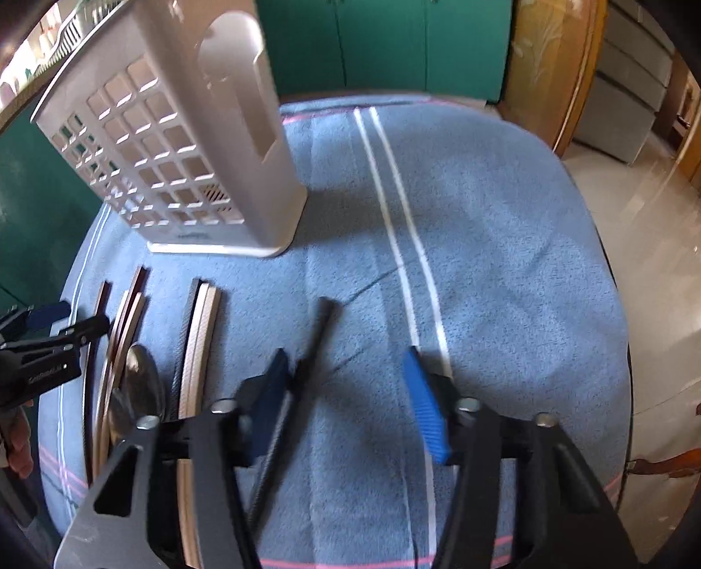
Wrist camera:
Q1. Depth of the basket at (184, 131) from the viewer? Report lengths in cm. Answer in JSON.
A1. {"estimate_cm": 9.5}

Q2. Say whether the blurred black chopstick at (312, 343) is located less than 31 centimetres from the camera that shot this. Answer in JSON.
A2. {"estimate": true}

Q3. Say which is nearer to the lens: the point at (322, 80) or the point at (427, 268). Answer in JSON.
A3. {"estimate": "point at (427, 268)"}

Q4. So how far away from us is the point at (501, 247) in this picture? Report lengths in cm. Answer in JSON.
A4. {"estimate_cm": 14.7}

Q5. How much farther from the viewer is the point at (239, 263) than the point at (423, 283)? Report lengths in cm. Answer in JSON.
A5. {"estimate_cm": 2.2}

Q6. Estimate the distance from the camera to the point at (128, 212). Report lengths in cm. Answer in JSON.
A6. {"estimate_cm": 15.2}

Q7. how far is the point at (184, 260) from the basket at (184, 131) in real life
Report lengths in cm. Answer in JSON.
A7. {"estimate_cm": 10.6}

